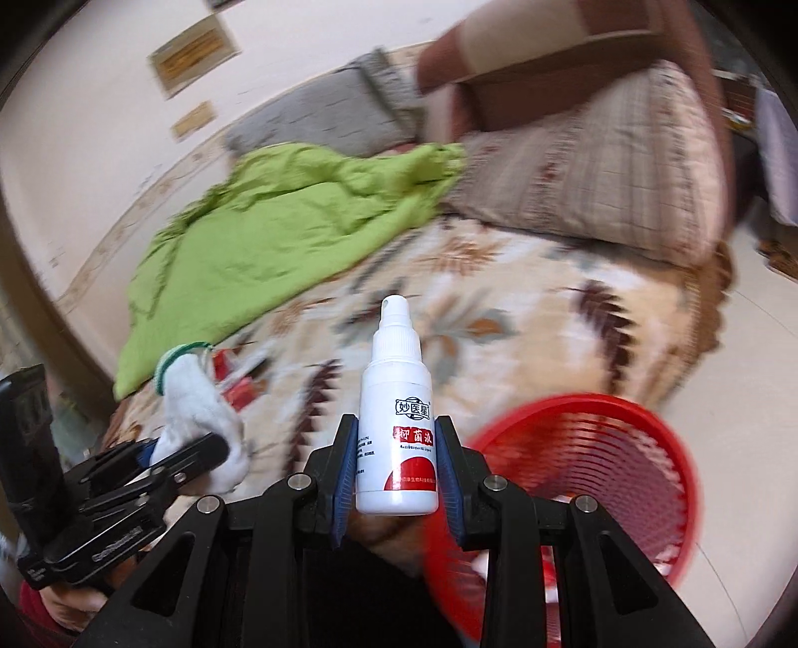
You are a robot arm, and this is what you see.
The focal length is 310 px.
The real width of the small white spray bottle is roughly 2.7 centimetres.
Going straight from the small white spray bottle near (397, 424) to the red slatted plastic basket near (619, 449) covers 21.8 centimetres.
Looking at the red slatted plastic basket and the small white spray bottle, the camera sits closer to the small white spray bottle.
